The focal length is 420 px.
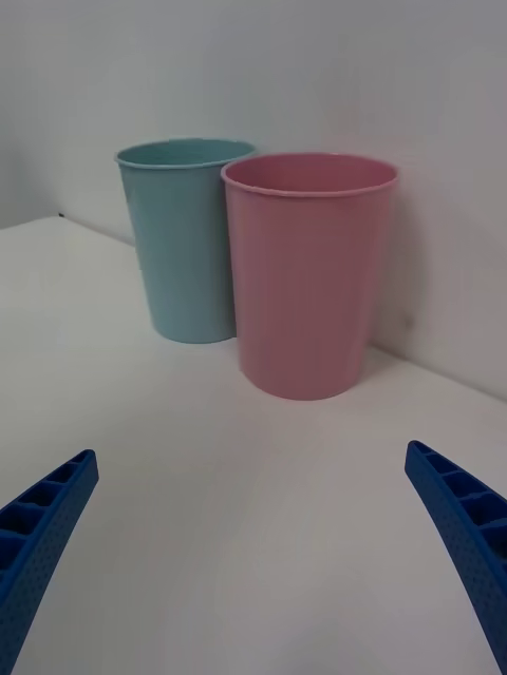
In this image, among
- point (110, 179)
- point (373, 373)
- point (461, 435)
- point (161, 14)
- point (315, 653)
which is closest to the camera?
point (315, 653)

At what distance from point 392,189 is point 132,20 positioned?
0.476 meters

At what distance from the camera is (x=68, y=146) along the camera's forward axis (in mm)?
835

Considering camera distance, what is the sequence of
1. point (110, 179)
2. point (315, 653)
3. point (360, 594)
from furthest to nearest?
point (110, 179)
point (360, 594)
point (315, 653)

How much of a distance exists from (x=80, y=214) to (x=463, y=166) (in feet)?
2.645

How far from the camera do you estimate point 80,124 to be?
765 mm

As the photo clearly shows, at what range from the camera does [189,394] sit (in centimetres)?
45.7

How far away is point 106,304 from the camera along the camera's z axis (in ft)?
2.056

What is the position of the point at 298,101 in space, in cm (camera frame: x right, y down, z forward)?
(5.4, -26.3, 45.2)

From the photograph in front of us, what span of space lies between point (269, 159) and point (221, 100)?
0.494 feet

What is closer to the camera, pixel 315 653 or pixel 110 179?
pixel 315 653

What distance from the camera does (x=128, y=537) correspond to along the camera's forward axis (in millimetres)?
324

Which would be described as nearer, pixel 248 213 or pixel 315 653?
pixel 315 653

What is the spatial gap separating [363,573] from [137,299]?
483mm

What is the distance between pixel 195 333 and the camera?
1.741 feet

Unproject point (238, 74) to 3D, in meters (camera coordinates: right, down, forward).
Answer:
(-0.013, -0.316, 0.487)

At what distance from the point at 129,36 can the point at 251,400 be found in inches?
21.40

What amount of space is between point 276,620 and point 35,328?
0.484m

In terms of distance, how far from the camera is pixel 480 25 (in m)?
0.323

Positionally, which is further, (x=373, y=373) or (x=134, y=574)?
(x=373, y=373)

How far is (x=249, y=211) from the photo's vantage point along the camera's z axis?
1.154 ft

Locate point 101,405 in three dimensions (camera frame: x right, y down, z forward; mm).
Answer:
(-159, 70, 447)

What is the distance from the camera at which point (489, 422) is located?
40.9 cm
